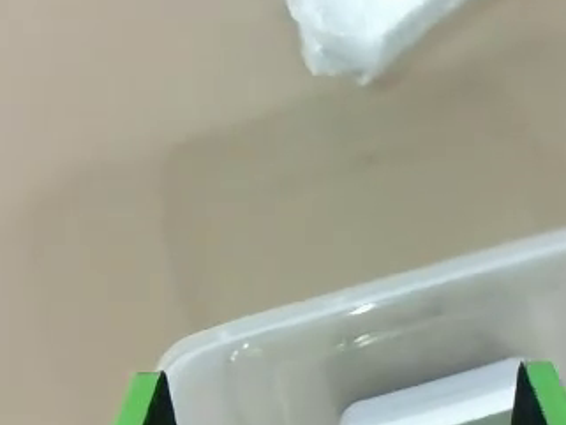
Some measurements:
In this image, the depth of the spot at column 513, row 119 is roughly 0.383m.
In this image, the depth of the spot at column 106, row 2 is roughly 0.413m.
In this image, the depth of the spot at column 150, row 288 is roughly 0.419m.
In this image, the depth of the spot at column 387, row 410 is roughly 0.374m.
